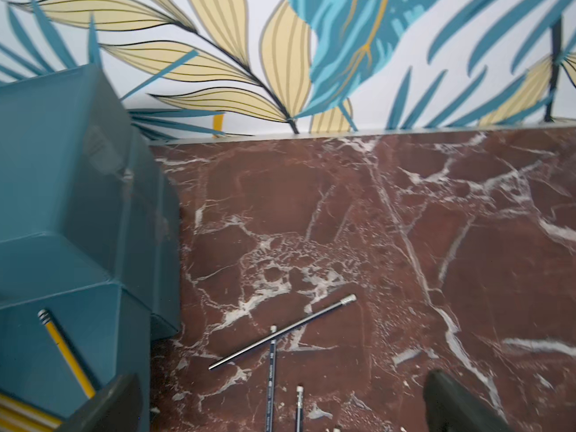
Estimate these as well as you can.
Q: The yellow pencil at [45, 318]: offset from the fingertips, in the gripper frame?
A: Left by 9.7 inches; down by 5.5 inches; forward by 6.7 inches.
